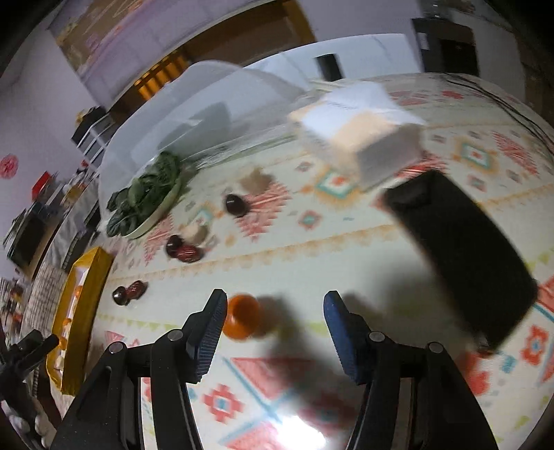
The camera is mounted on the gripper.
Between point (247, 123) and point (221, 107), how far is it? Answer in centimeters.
6.7 cm.
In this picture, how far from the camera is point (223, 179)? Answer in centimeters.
31.7 cm.
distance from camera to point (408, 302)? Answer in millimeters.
117 mm.
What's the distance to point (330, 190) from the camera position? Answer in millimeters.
208 mm.
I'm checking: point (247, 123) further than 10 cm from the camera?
Yes.
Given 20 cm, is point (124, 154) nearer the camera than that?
No.
